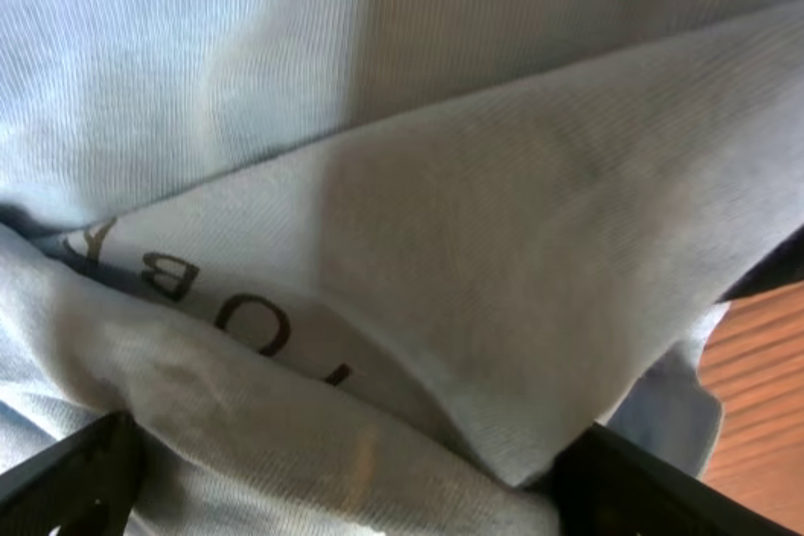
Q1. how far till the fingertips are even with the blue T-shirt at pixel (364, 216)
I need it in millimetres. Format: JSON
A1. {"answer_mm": 10}

